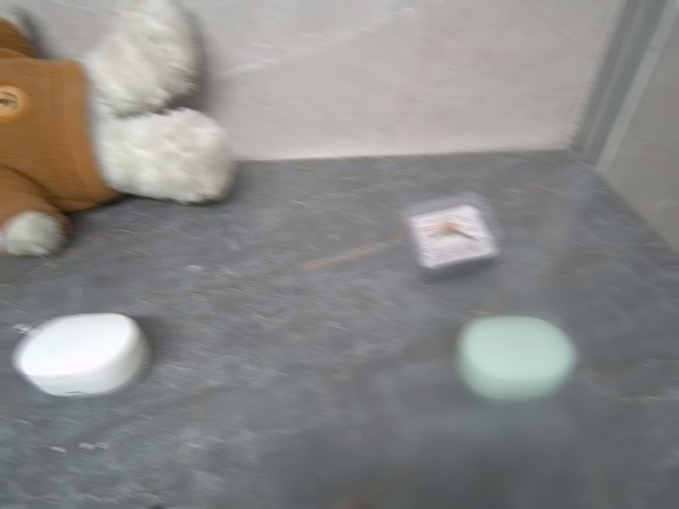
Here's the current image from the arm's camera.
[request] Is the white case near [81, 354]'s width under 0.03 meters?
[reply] no
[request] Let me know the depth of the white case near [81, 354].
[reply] about 0.203 meters
